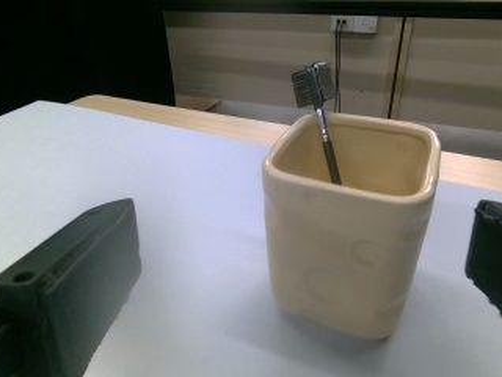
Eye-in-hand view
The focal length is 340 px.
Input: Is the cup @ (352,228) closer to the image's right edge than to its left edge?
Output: Yes.
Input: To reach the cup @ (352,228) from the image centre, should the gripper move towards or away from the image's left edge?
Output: Away from.
